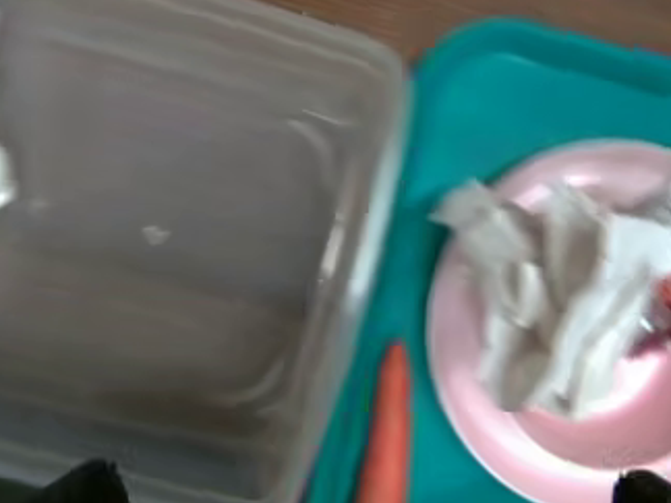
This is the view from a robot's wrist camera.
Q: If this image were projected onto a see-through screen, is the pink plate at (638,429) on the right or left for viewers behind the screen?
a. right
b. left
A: b
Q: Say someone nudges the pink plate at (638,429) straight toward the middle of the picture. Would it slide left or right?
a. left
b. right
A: a
